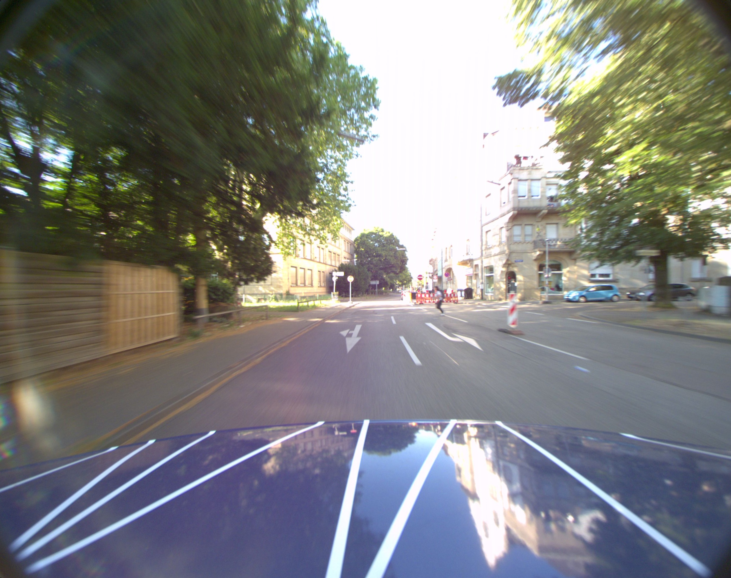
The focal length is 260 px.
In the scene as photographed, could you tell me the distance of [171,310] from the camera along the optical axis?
647 centimetres

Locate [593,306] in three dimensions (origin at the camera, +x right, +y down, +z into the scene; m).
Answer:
(16.80, 1.08, 19.01)

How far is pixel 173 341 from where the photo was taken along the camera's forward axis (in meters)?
6.50

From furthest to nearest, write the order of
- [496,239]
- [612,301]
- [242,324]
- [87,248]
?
[496,239] > [612,301] > [242,324] > [87,248]

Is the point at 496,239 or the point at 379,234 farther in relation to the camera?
the point at 379,234

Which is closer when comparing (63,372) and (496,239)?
(63,372)

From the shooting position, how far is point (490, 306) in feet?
73.3

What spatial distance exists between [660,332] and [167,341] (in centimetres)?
1516

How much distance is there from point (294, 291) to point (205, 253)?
2692 cm

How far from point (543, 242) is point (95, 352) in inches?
1163

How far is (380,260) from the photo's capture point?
68717mm

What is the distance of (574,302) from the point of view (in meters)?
21.2

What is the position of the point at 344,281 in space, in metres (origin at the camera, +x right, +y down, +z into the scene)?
(-3.88, -1.73, 44.36)

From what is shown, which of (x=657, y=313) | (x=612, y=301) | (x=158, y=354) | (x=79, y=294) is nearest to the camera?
(x=79, y=294)

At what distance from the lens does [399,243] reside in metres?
63.2

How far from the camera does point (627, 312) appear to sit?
1521 cm

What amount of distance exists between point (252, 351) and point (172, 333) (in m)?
1.97

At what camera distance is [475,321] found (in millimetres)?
12858

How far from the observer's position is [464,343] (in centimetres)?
794

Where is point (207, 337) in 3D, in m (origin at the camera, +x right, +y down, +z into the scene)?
(-4.99, 1.44, 8.01)

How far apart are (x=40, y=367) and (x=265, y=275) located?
7.69 metres

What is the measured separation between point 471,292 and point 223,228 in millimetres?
29337

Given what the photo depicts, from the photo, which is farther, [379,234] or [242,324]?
[379,234]
